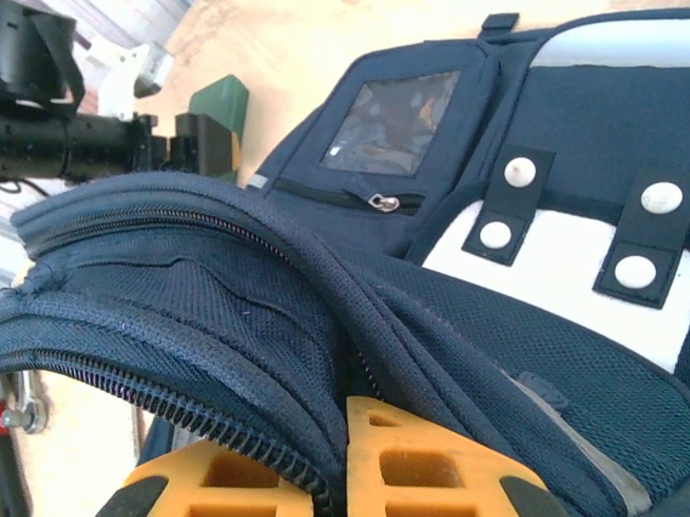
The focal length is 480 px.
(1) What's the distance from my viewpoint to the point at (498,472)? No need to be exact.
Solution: Around 7 centimetres
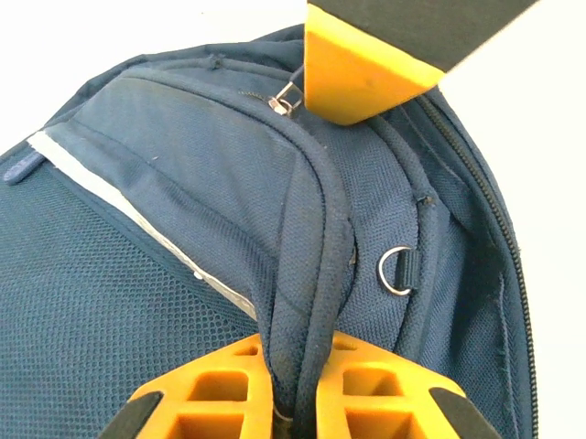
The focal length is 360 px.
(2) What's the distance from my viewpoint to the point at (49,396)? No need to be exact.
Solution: Around 11 centimetres
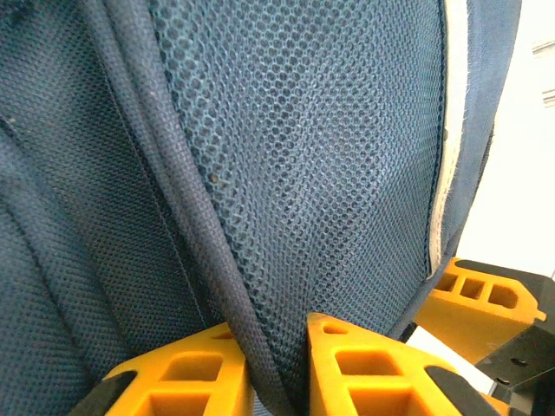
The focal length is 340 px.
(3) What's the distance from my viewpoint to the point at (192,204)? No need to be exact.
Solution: Around 6 centimetres
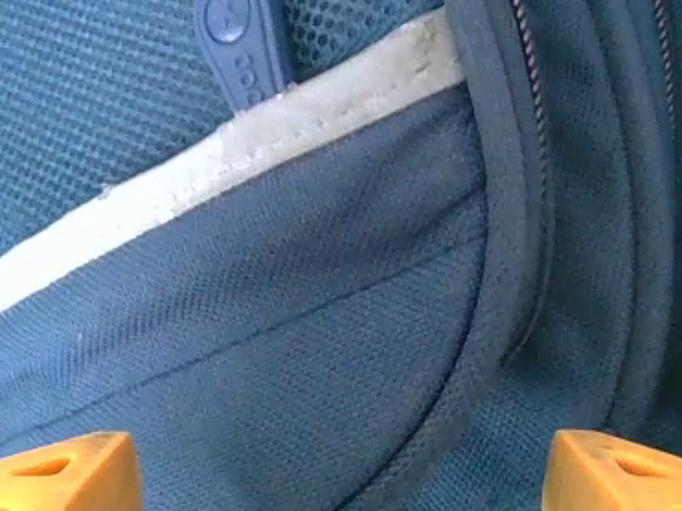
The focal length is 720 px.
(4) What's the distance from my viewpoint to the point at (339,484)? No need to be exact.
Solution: Around 11 centimetres
